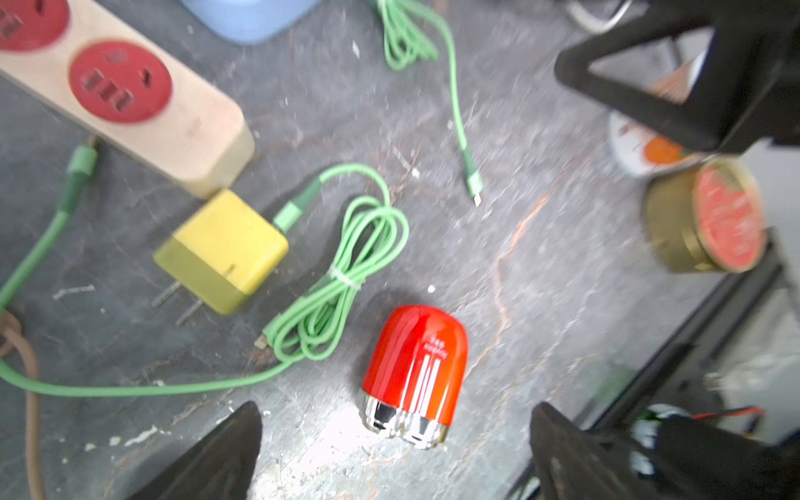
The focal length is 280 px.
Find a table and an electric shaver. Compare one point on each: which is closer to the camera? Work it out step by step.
Table: pixel (541, 261), depth: about 22.7 cm
Electric shaver: pixel (414, 372), depth: about 15.2 cm
Compare the depths: 15.2 < 22.7
Answer: electric shaver
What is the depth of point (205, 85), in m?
0.137
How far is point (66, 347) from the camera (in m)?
0.133
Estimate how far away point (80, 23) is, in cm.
12.4
